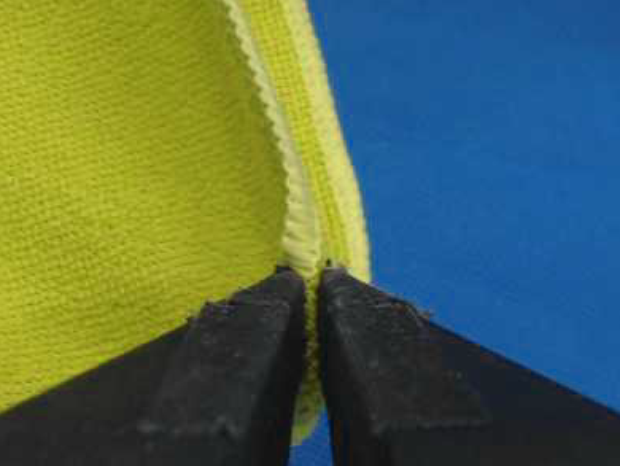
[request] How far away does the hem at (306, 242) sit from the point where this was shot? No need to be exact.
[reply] It's about 157 mm away.
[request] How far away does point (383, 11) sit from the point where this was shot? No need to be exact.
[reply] It's about 219 mm away.
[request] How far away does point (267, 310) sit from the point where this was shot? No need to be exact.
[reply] It's about 126 mm away.
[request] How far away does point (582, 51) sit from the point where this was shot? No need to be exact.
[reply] It's about 220 mm away.
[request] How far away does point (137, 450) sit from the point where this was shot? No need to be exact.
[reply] It's about 77 mm away.
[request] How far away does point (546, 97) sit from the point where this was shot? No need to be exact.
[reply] It's about 218 mm away.
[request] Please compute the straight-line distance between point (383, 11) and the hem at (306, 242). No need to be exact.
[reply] Approximately 80 mm.
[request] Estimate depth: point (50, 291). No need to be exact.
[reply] The depth is 182 mm.
